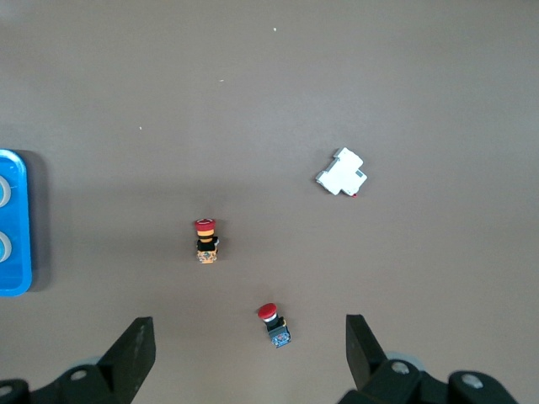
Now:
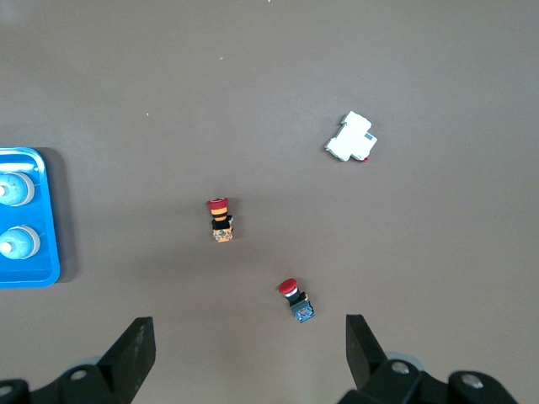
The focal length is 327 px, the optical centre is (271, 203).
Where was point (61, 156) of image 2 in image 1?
[44, 161]
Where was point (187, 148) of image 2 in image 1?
[178, 166]
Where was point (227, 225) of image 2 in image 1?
[213, 248]
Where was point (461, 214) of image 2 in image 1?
[438, 253]
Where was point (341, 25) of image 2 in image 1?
[342, 62]
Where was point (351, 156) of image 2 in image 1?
[341, 190]
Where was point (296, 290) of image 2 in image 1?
[275, 316]
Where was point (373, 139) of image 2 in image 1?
[363, 176]
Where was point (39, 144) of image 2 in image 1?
[20, 146]
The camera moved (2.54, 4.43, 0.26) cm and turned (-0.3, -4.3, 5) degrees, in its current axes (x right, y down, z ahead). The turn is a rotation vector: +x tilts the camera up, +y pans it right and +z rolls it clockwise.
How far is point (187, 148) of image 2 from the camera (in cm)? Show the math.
In image 1: (178, 166)
Lens distortion: small
Without the rotation = (178, 166) rotated by (0.3, 4.3, -5) degrees = (201, 172)
Disparity in y = 172 - 148 = 24 px
Pixels from centre = 172 - 203 = -31 px
Depth = (focal length * move down - pixels from centre * move ahead) / disparity = (327 * 4.43 - (-31) * 0.26) / 24 = (1448.61 - (-8.06)) / 24 = 1456.67 / 24 = 60.7 cm
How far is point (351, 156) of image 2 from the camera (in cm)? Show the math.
In image 1: (341, 190)
Lens distortion: small
Without the rotation = (341, 190) rotated by (0.3, 4.3, -5) degrees = (366, 181)
Disparity in y = 181 - 156 = 25 px
Pixels from centre = 181 - 203 = -22 px
Depth = (focal length * move down - pixels from centre * move ahead) / disparity = (327 * 4.43 - (-22) * 0.26) / 25 = (1448.61 - (-5.72)) / 25 = 1454.33 / 25 = 58.2 cm
